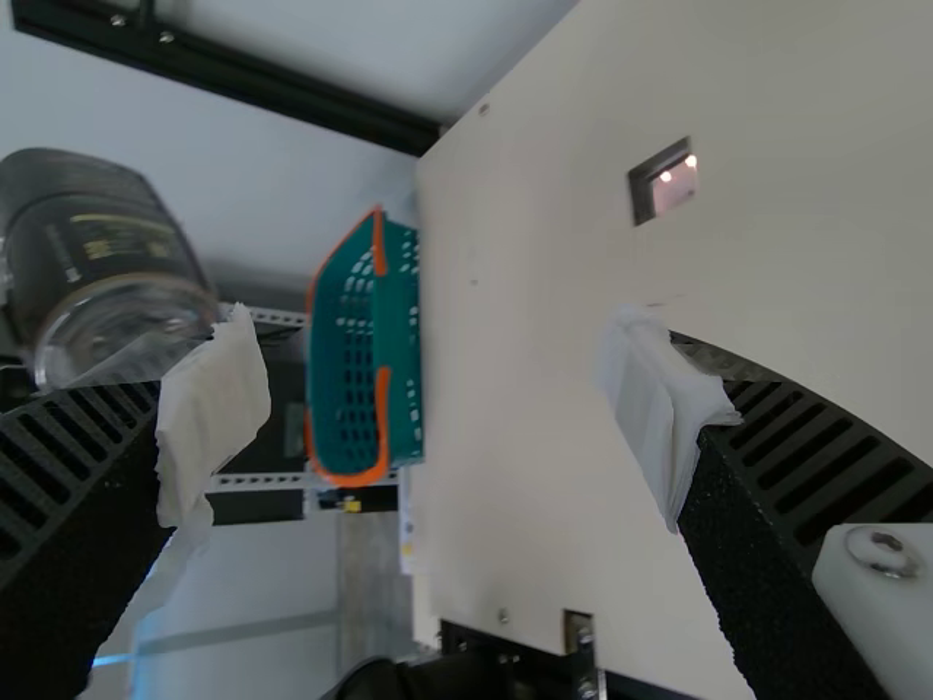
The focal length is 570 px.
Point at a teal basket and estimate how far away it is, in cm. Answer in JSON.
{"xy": [397, 343], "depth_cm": 73.8}
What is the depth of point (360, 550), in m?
2.65
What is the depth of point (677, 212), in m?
0.44
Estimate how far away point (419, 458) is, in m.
0.75
